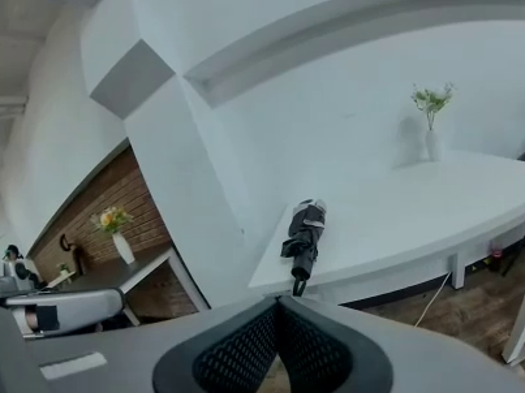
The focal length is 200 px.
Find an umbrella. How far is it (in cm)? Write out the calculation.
Location: (304, 238)
Endpoints: (285, 240), (317, 251)
Size in the image = sqrt((317 - 285)**2 + (251 - 240)**2) = 34 px
Real size ~ 6.9 cm
Distance = focal length * real size / size in the image = 200 * 6.9 / 34 = 40.6 cm
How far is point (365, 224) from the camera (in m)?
0.464
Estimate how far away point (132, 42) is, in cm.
53.6
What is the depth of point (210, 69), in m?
0.793
